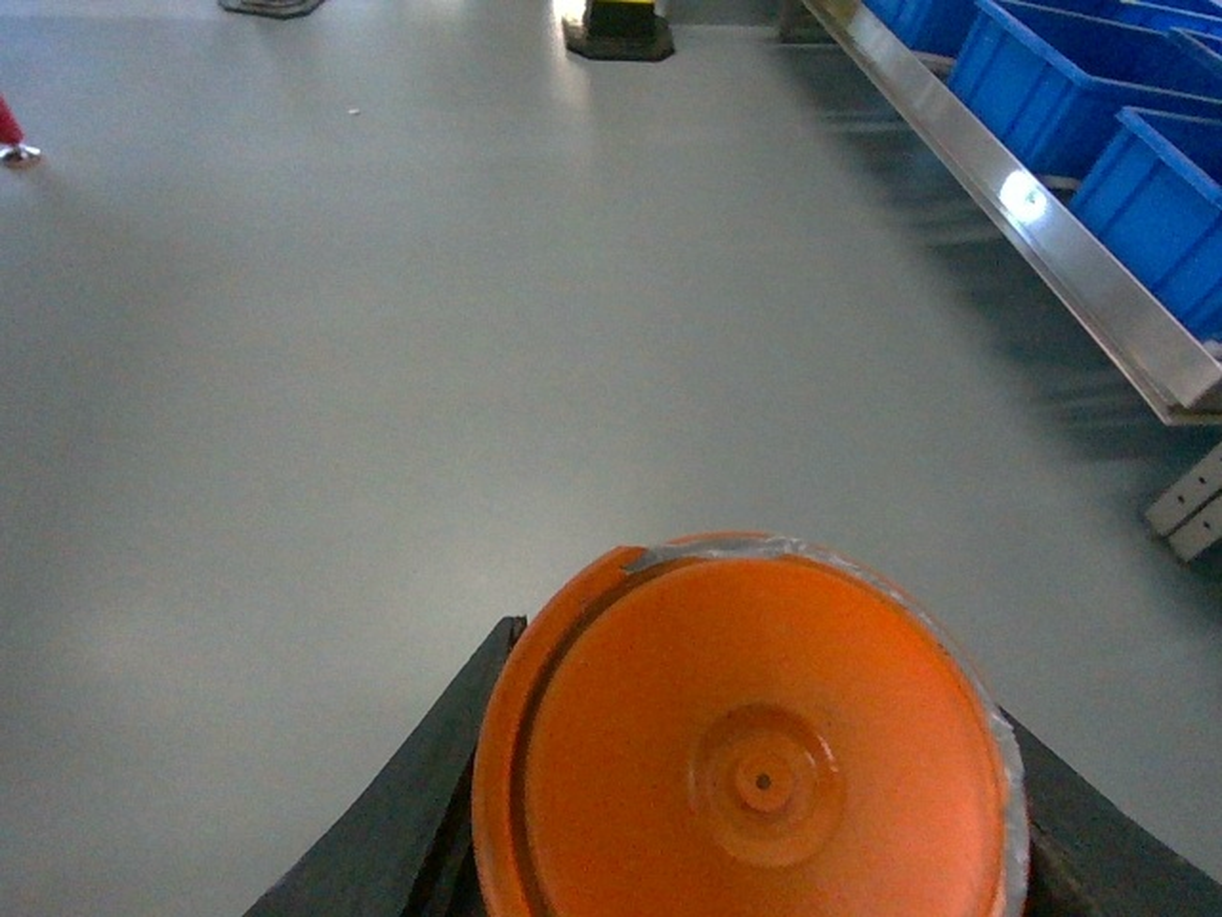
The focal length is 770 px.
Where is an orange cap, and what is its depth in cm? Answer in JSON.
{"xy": [732, 726], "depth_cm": 6.5}
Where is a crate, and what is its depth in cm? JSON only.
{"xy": [1148, 199], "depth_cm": 116.5}
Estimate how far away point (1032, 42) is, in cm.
135.2
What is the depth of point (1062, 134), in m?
1.337
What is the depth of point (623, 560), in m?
0.072
